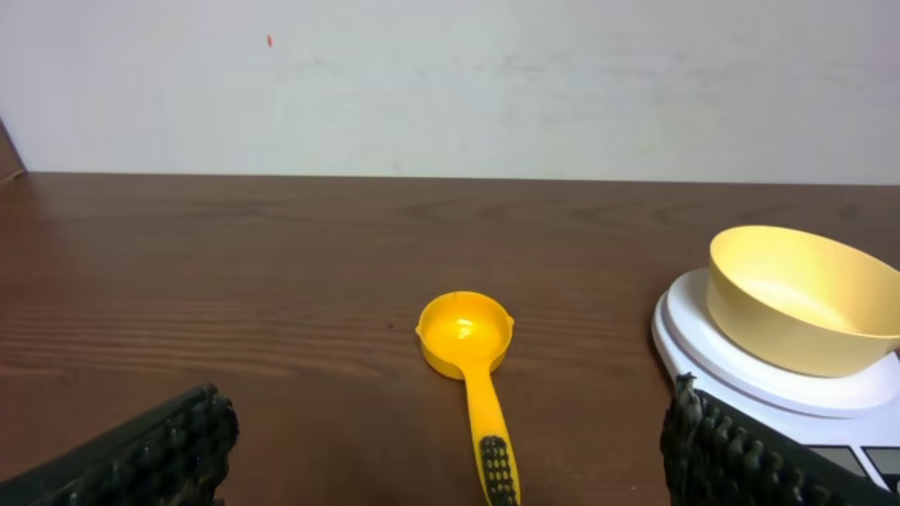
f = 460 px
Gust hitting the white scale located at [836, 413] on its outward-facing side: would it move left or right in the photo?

left

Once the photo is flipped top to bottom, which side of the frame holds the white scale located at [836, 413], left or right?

right

